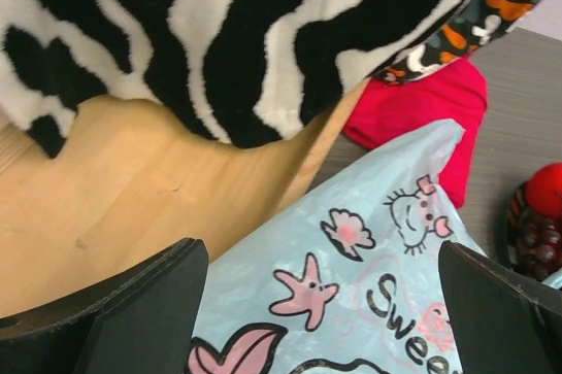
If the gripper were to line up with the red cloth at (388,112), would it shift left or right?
Right
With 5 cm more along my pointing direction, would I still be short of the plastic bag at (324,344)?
Nope
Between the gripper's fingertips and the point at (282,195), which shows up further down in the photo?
The gripper's fingertips
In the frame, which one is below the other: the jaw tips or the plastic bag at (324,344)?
The plastic bag at (324,344)
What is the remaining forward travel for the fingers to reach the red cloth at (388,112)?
About 322 mm
